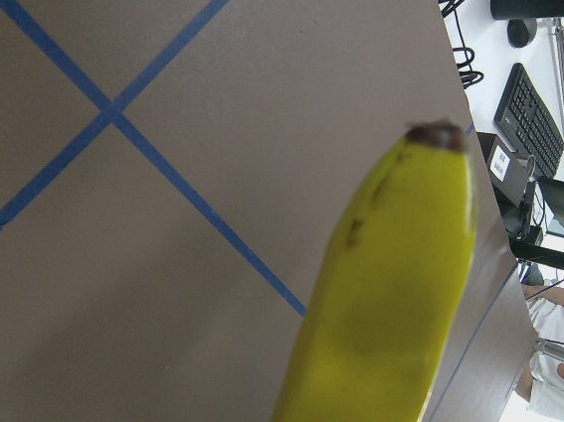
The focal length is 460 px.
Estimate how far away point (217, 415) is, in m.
0.467
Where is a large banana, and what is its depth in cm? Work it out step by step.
Pixel: (366, 356)
Endpoints: (322, 264), (456, 307)
Size in the image = sqrt((456 - 322)**2 + (307 - 264)**2) = 141 px
Real size ~ 3.6 cm
Distance = focal length * real size / size in the image = 460 * 3.6 / 141 = 11.7 cm
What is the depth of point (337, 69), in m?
0.478
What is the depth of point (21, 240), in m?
0.308
